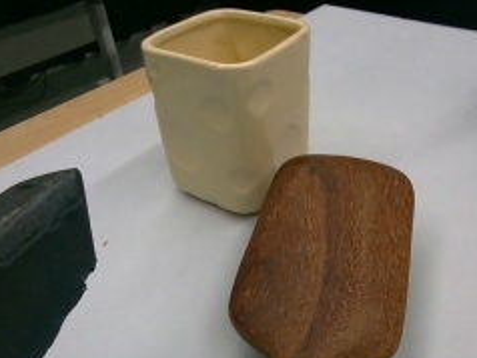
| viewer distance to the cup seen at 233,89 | 23 centimetres |
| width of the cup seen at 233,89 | 10 centimetres |
